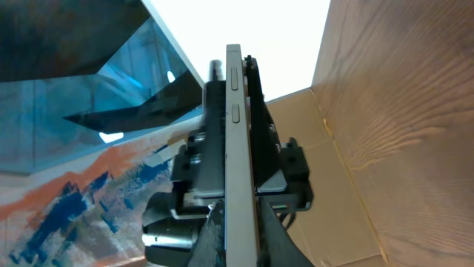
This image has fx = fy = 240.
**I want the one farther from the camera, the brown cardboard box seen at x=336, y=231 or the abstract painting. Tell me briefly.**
The abstract painting sits farther back.

